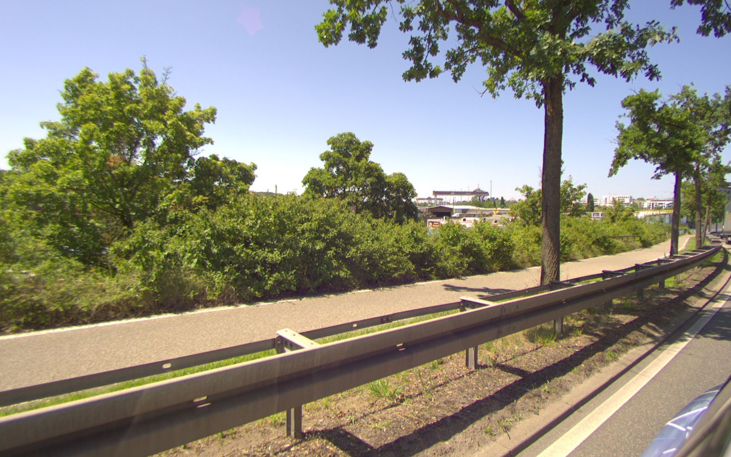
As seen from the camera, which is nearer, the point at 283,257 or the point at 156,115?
the point at 283,257

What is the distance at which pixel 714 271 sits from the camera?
40.6 ft

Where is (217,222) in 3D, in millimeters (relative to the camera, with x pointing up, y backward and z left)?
(93, -6214, 2296)

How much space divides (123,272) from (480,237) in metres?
8.89

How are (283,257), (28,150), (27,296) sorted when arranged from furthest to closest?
(28,150), (283,257), (27,296)

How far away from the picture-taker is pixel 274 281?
675cm

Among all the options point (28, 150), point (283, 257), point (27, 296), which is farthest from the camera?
point (28, 150)

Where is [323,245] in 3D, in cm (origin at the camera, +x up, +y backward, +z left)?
(-30, -739, 77)

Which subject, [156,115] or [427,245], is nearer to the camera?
[156,115]

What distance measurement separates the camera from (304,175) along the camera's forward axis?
15.1 m

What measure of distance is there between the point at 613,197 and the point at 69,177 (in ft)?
151

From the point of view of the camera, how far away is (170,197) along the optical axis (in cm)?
699

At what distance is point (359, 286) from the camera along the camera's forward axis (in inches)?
299

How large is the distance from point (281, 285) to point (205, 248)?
1306 millimetres

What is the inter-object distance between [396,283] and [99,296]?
202 inches

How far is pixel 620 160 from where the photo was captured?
14661 millimetres

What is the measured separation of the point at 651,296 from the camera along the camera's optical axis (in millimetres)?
7974

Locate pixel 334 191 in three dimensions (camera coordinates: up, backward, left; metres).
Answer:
(1.33, -15.17, 1.17)

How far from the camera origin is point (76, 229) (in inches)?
263

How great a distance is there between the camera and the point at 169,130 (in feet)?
23.8

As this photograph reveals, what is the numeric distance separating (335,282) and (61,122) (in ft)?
21.6

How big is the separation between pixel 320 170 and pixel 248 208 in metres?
10.2
